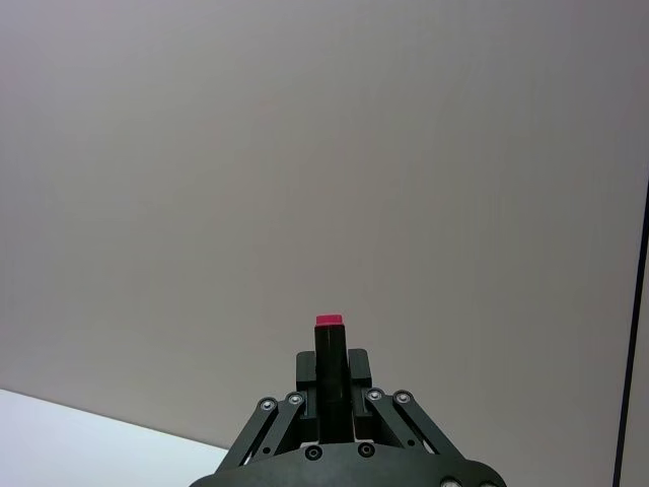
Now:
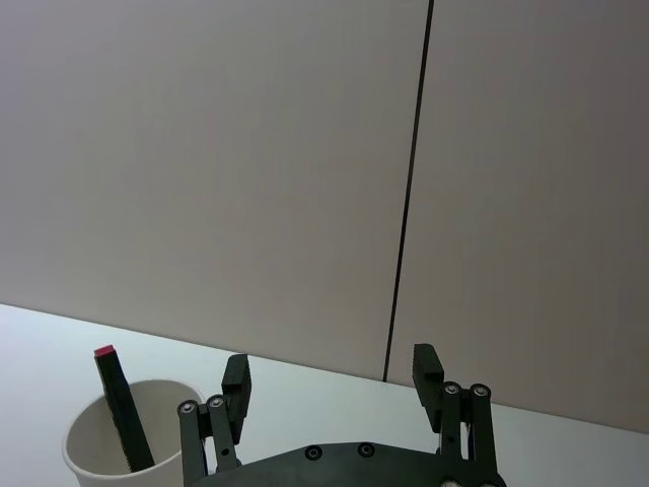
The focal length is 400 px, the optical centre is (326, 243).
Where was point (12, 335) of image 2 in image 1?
[105, 469]
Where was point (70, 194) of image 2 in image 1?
[178, 302]
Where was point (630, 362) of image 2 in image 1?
out of view
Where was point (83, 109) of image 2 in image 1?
[201, 209]
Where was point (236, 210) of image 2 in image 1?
[375, 323]
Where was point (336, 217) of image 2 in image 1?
[512, 334]
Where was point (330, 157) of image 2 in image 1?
[504, 257]
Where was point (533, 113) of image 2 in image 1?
out of view
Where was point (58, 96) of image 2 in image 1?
[176, 198]
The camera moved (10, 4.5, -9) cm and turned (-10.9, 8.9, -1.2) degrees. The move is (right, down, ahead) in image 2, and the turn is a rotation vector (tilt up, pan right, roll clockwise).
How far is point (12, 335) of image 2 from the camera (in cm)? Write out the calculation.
Match in image 1: (105, 469)
Lens distortion: small
With the camera's turn undone = (105, 469) rotated by (10.9, -8.9, 1.2) degrees = (36, 389)
Parallax in y = 389 - 335 = 54 px
Pixels from centre = 389 - 243 = 146 px
Depth = (focal length × move down - pixels from centre × move ahead) / parallax = (400 × 4.5 - 146 × (-9)) / 54 = (1800 - (-1314)) / 54 = 3114 / 54 = 57.7 cm
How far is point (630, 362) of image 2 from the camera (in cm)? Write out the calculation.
Match in image 1: out of view, so can't triangulate
Depth by eye ≈ 48.0 cm
